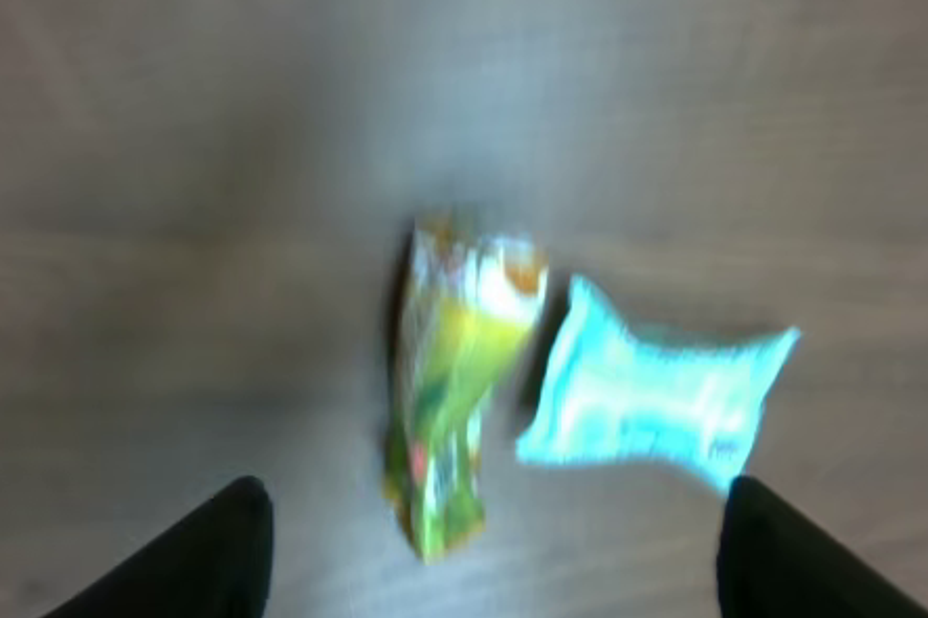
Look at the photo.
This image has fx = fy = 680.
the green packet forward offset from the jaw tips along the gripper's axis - 17 centimeters
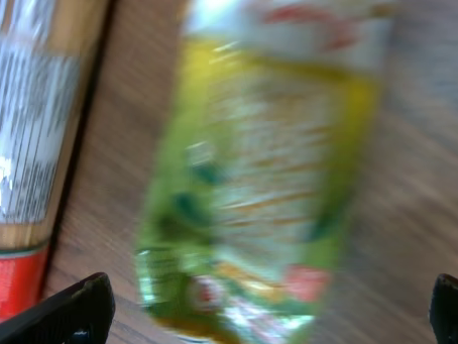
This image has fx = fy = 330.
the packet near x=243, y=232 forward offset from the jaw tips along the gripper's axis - 2 centimeters
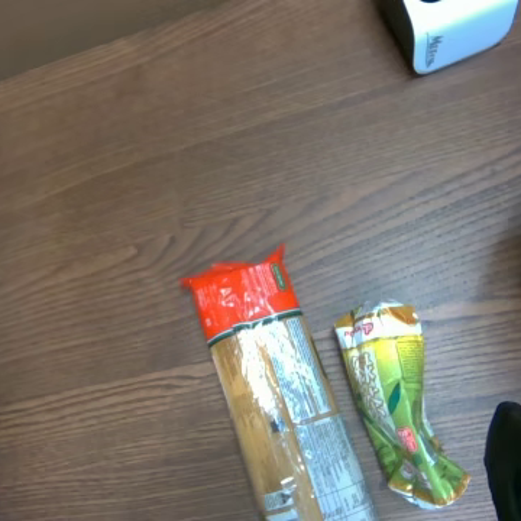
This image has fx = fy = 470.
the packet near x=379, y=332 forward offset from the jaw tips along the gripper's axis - 20 centimeters
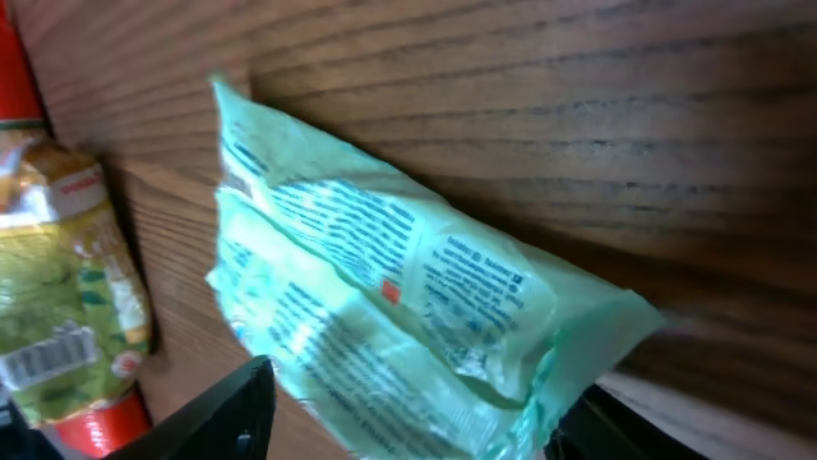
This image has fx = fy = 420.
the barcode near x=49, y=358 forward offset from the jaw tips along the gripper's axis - 9 centimeters
